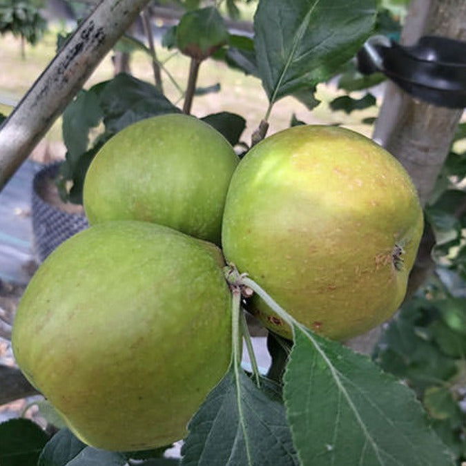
### Estimate the distance from the camera to the green apple at pixel 126,333.
13.5 inches

### Estimate the distance from the camera to the twig at pixel 152,48.
27.8 inches

### Estimate the distance from the camera to the apple cluster at pixel 175,255.
14.3 inches

### Estimate the distance from the camera to the spot at pixel 199,377.
14.1 inches

### Estimate the distance from the camera to the dark green leaf at pixel 131,102.
20.9 inches

### Estimate the distance from the camera to the spot at pixel 387,237.
14.2 inches

